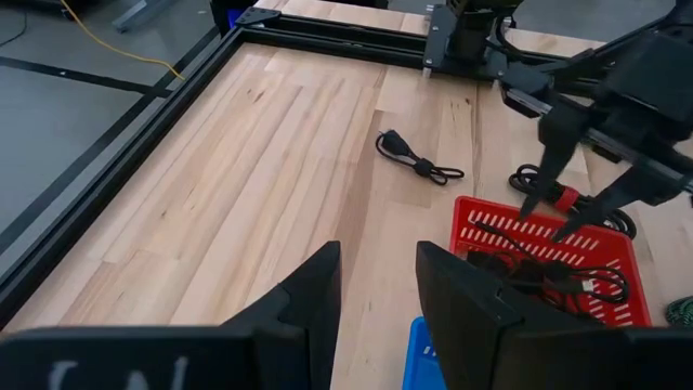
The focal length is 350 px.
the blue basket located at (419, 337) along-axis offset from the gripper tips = 11 cm
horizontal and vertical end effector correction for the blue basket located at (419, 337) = right: 4 cm and down: 12 cm
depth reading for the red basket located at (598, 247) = 31 cm
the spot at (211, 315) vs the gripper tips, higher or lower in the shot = lower
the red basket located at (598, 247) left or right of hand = right
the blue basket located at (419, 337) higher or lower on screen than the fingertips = lower
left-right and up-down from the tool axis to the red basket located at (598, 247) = right: 21 cm and down: 9 cm
